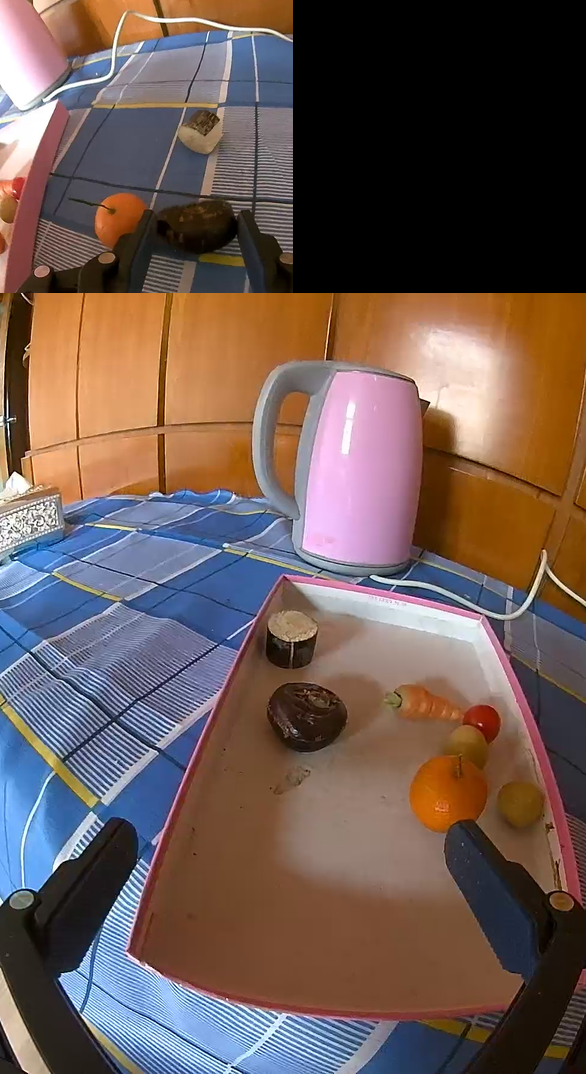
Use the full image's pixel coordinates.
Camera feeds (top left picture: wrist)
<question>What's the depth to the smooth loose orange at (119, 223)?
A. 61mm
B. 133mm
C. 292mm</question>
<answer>B</answer>
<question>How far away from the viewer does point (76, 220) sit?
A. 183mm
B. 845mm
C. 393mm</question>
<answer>A</answer>
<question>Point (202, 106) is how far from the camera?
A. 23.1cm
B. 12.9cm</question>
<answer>A</answer>
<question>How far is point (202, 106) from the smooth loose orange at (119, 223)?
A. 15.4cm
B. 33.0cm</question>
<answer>A</answer>
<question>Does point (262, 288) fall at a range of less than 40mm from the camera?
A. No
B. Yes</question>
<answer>A</answer>
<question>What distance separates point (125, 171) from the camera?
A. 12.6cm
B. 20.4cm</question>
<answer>B</answer>
